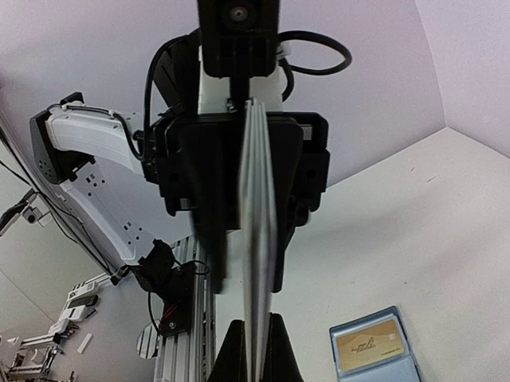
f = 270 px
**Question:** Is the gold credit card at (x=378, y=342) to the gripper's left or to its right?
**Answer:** right

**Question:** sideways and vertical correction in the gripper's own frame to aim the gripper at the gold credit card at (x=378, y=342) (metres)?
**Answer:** right 0.171 and down 0.222

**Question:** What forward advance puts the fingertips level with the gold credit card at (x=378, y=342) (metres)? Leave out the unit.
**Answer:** 0.114

